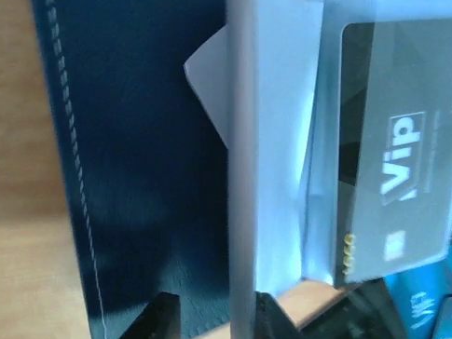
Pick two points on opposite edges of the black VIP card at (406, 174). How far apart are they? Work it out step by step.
Physical size: about 8.5 cm
Edge pixels: (404, 267), (410, 20)
Size in pixels = sqrt((410 - 404)^2 + (267 - 20)^2) = 247 px
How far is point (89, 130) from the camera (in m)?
0.093
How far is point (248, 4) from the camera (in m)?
0.081
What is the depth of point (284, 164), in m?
0.105
